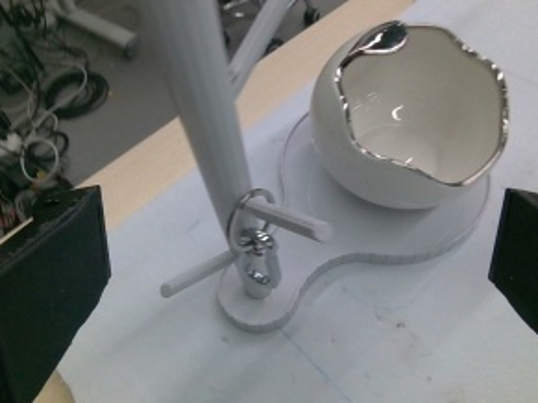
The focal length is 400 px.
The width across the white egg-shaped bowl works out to 12.3 centimeters.
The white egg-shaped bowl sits 32.0 centimeters from the camera.
